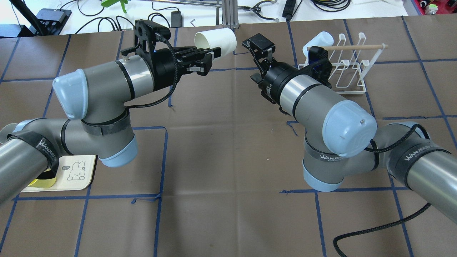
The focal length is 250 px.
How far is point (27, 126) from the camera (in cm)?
47.1
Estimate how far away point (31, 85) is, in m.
1.01
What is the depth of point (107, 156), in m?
0.48
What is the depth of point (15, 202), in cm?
81.3
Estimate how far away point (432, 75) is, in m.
0.93
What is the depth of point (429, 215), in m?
0.73
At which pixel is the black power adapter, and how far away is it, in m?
(177, 17), 1.216 m
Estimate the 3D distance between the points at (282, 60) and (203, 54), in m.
0.53
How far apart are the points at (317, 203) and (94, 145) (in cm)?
63.3
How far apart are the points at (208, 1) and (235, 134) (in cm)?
76.1
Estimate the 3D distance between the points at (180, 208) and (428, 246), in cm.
71.9
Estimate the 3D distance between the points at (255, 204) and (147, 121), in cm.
48.0
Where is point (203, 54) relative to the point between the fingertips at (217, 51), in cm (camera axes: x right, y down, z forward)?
-2.9, 2.0, -4.4
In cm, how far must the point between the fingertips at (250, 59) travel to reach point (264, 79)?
12.6
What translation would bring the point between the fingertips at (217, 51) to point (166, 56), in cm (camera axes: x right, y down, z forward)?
-9.4, 4.4, -10.9
